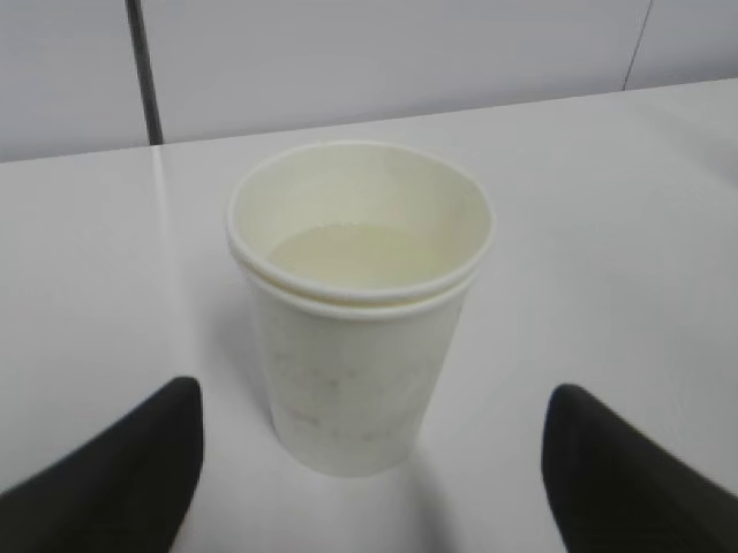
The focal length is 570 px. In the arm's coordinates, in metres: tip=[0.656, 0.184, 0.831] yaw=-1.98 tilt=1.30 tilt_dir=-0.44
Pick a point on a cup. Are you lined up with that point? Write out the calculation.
Cup: at (360, 334)
Where the gripper would land, going straight down: (354, 547)
Gap right in the picture ≈ -0.005 m
Gap up in the picture ≈ 0.013 m
Picture right, in the arm's axes = (cos(yaw), sin(yaw)) = (cos(-1.98), sin(-1.98)) = (-0.398, -0.917)
Picture up, in the arm's axes = (-sin(yaw), cos(yaw)) = (0.917, -0.398)
Move = gap right · picture right + gap up · picture up = -0.005 · (-0.398, -0.917) + 0.013 · (0.917, -0.398) = (0.014, -0.001) m
Target = tip + move = (0.656, 0.184) + (0.014, -0.001) = (0.670, 0.183) m
Distance to move = √(0.014² + (-0.001)²) = 0.014 m
Lined up (within 0.02 m)? 0.014 < 0.02, so yes
